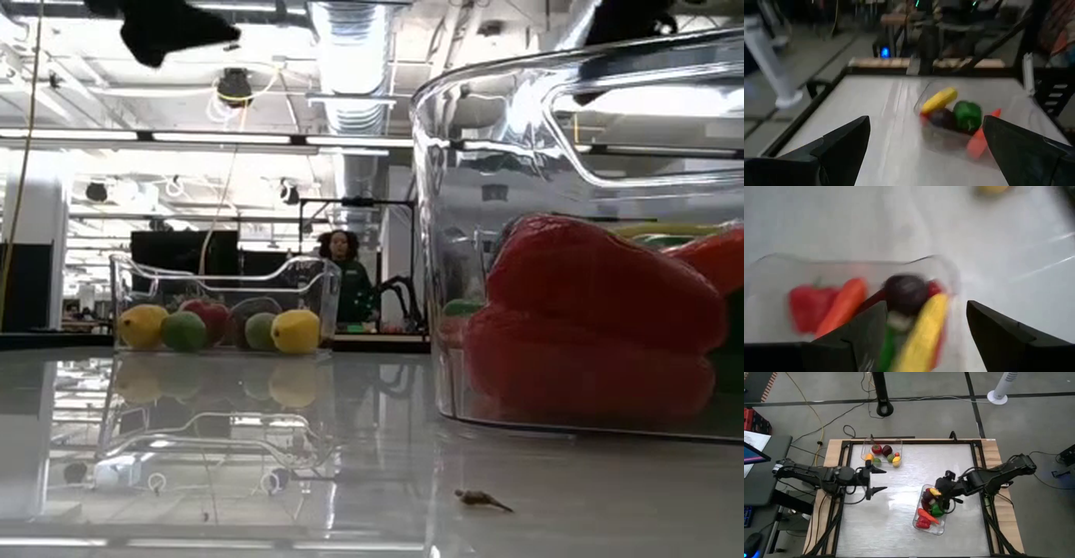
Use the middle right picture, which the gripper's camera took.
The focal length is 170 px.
Of point (765, 231) and the orange carrot seen at (845, 305), the more remote from the camera is point (765, 231).
Looking through the camera, point (1017, 279) is about 31.2 cm away.
The depth at point (833, 338) is 6.1 cm.
The distance from the camera to point (802, 282) is 31.3 cm.
The camera is separated from point (858, 295) by 24.0 cm.
